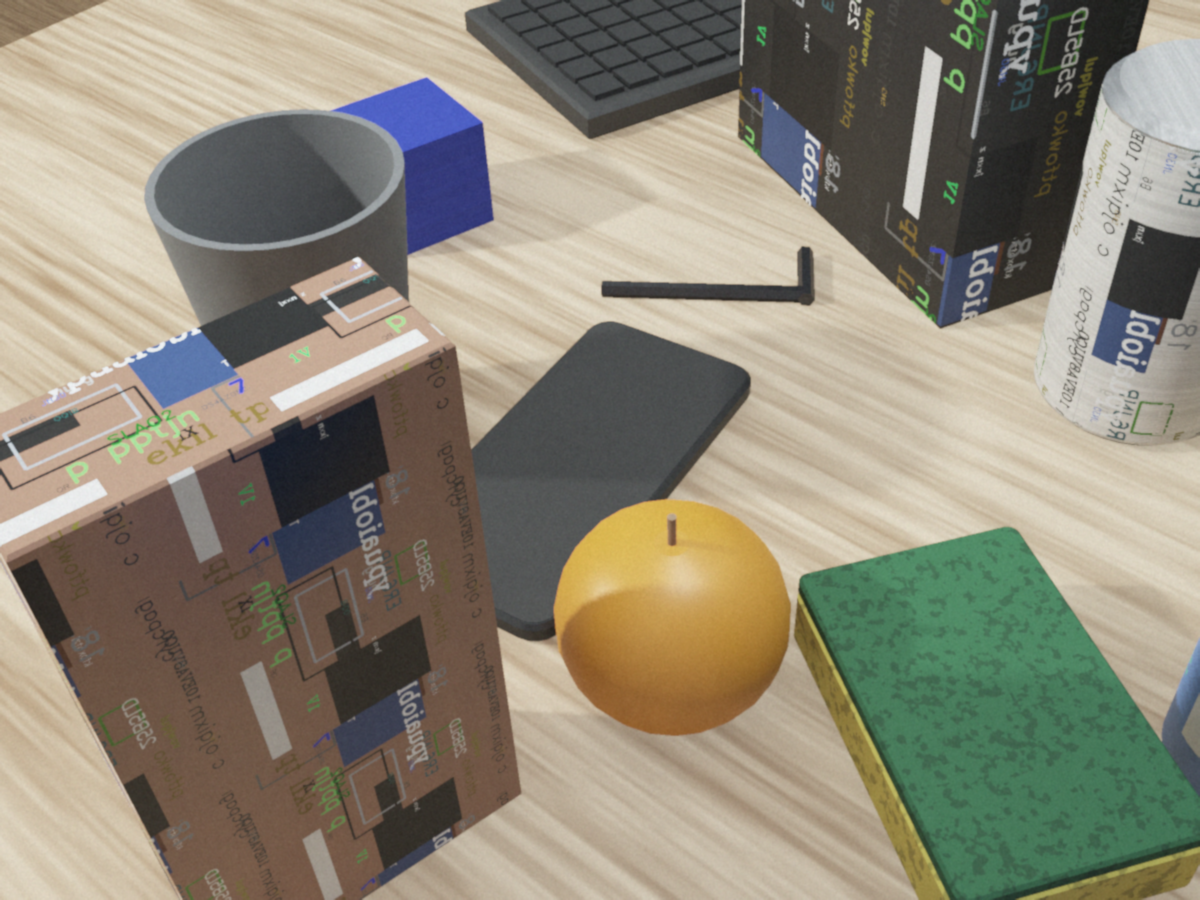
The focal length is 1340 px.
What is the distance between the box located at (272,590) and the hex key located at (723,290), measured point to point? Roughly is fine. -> Roughly 299 millimetres.
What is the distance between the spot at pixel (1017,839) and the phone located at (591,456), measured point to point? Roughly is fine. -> Roughly 193 millimetres.
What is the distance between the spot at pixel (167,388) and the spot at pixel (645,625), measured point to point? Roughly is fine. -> Roughly 144 millimetres.
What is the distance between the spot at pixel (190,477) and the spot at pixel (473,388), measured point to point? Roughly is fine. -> Roughly 264 millimetres.
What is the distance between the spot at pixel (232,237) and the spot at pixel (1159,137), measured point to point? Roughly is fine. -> Roughly 293 millimetres.
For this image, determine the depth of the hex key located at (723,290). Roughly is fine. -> Approximately 529 millimetres.
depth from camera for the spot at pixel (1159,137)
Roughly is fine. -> Approximately 388 millimetres.
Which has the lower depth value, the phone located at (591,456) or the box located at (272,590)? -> It looks like the box is nearer.
